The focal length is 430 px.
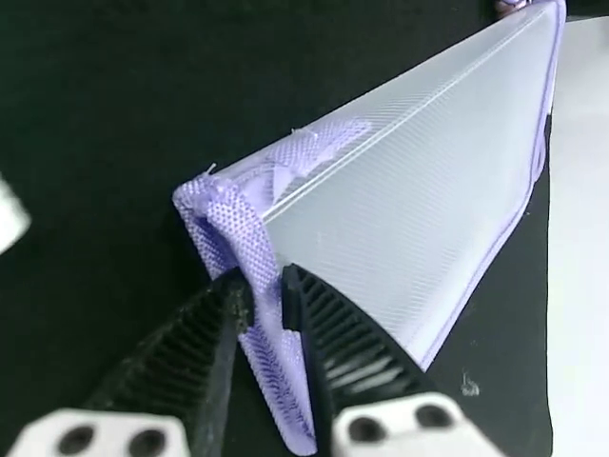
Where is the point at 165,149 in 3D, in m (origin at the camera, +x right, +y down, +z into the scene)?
(-0.035, -0.019, 0.112)

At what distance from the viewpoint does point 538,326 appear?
380 mm

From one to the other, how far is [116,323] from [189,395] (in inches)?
1.46

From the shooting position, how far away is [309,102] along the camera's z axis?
5.89 inches

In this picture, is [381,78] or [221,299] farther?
[381,78]

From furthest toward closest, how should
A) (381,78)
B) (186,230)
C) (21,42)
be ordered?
(381,78)
(186,230)
(21,42)

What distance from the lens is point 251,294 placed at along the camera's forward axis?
0.123 m

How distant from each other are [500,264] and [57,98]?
0.285m

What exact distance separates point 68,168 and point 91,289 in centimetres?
2.9

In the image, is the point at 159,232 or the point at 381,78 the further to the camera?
the point at 381,78

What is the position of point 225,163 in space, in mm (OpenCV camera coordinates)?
(-22, -18, 128)

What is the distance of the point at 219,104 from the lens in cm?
12.3

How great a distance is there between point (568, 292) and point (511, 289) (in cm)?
45.3

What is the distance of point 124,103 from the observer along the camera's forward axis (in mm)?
103

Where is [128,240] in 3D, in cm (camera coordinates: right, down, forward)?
(-4.3, 0.5, 10.9)

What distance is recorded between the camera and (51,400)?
0.334ft

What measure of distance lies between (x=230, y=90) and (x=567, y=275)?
74.4cm

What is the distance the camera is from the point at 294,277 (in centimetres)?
12.3

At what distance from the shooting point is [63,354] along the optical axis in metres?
0.102

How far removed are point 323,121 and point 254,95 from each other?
3.3 cm

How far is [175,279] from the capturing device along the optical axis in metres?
0.121

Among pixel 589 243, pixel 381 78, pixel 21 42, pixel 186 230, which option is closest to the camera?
pixel 21 42

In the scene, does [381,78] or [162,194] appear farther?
[381,78]
